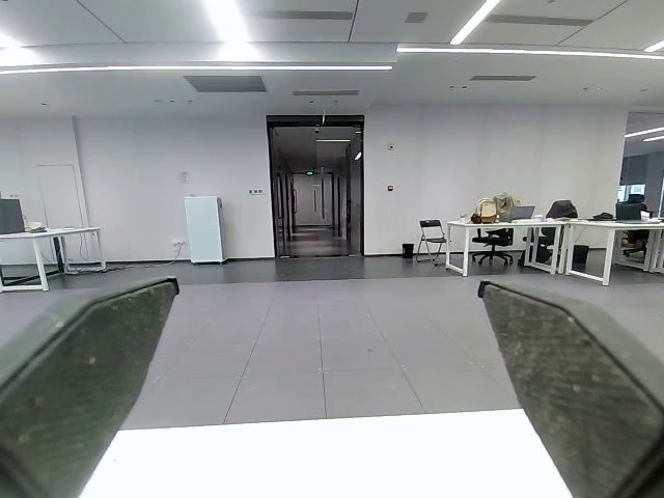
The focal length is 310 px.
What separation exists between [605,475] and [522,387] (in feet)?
0.083

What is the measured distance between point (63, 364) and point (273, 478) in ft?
1.121

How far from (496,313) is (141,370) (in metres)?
0.095

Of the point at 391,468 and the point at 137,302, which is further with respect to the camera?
the point at 391,468

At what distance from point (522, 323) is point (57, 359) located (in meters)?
0.096

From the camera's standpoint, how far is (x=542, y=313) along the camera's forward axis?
0.229 ft

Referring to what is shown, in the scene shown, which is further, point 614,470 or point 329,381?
point 329,381

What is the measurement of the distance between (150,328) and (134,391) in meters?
0.015

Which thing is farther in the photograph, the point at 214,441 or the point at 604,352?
the point at 214,441

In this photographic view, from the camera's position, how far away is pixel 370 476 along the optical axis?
330 millimetres

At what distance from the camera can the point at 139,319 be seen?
78 millimetres

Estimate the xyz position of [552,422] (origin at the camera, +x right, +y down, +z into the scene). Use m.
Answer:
(0.048, 0.034, 0.068)

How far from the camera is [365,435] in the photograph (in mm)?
388

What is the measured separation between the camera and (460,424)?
404mm

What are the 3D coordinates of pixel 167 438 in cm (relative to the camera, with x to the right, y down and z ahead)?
(-20.1, 21.2, 39.0)

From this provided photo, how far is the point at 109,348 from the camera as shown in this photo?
0.220 ft

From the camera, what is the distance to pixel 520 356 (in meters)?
0.078

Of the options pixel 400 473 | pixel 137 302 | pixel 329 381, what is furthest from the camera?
pixel 329 381

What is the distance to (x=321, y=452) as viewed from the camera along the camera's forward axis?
363mm

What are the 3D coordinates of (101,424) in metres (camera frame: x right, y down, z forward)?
(-0.047, 0.032, 0.064)

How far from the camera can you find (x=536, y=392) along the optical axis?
2.87 inches

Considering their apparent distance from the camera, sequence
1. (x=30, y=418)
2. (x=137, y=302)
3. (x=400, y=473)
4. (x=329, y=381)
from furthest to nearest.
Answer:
(x=329, y=381) → (x=400, y=473) → (x=137, y=302) → (x=30, y=418)

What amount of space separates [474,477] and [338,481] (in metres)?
0.141
